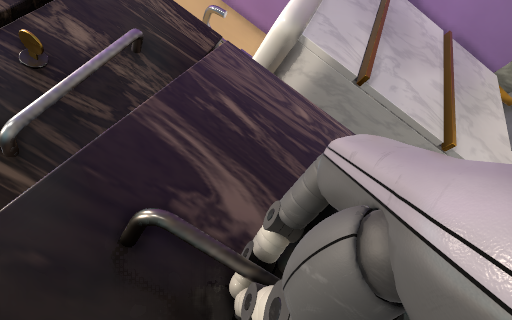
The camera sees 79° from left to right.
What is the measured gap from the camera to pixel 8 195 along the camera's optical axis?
0.226 metres

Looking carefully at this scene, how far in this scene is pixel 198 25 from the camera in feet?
1.306

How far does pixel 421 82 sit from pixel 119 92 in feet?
2.286

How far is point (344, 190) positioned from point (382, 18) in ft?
2.705

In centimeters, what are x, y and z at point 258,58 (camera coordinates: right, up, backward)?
(0.5, 21.0, -64.4)

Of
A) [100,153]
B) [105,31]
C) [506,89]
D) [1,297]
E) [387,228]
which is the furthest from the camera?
[506,89]

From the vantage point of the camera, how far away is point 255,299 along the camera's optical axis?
0.423 ft

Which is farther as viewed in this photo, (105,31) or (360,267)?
(105,31)

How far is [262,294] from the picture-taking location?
12.5 cm

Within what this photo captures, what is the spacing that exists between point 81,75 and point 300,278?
10.08 inches

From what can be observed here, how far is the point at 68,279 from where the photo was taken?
0.421 ft

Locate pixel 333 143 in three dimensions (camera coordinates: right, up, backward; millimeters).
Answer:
(30, 6, -121)

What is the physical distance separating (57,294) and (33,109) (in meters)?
0.163

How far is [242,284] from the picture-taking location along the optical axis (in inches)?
6.11

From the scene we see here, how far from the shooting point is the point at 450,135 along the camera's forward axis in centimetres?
67.4

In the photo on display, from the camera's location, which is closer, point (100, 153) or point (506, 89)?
point (100, 153)

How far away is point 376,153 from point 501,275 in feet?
0.163

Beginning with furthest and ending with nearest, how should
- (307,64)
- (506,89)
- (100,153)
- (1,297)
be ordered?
(506,89)
(307,64)
(100,153)
(1,297)

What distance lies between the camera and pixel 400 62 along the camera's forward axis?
29.10 inches

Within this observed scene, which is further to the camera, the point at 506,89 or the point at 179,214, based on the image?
the point at 506,89

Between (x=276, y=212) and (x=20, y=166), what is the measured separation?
21.1 centimetres

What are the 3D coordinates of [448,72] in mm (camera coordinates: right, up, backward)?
(515, 234, -831)

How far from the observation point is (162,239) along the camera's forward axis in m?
0.164
